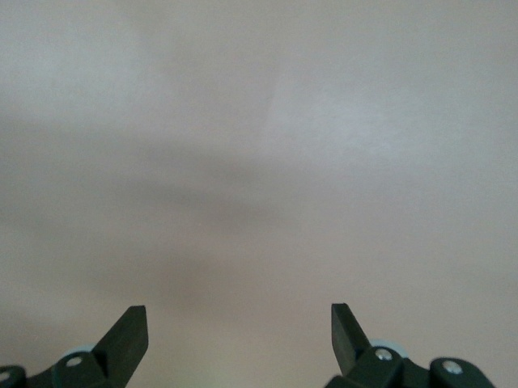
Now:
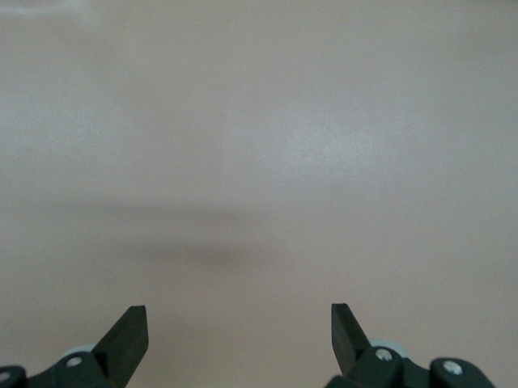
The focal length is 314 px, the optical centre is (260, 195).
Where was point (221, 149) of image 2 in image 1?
[263, 134]
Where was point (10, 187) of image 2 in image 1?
[49, 141]
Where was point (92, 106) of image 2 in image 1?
[137, 69]
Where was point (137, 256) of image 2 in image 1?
[164, 228]
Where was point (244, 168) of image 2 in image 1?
[284, 158]
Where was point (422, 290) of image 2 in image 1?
[446, 312]
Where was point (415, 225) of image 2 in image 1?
[454, 246]
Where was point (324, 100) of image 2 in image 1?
[383, 98]
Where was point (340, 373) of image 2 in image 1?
on the gripper
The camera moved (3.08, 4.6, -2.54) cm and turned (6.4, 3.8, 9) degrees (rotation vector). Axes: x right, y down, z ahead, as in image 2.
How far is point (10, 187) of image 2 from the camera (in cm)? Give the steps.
Match in image 1: (49, 141)
Lens distortion: small
Corrected for the turn = (49, 141) rotated by (-6.4, -3.8, -9) degrees = (16, 211)
Disparity in y = 211 - 187 = 24 px
Pixels from centre = 211 - 195 = 16 px
Depth = (focal length · move down - pixels from centre · move ahead) / disparity = (314 · 4.6 - 16 · (-2.54)) / 24 = (1444.4 - (-40.64)) / 24 = 1485.04 / 24 = 61.9 cm
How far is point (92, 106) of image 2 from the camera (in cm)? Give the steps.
Match in image 1: (137, 69)
Lens distortion: small
Corrected for the turn = (137, 69) rotated by (-6.4, -3.8, -9) degrees = (101, 127)
Disparity in y = 127 - 106 = 21 px
Pixels from centre = 127 - 195 = -68 px
Depth = (focal length · move down - pixels from centre · move ahead) / disparity = (314 · 4.6 - (-68) · (-2.54)) / 21 = (1444.4 - 172.72) / 21 = 1271.68 / 21 = 60.6 cm
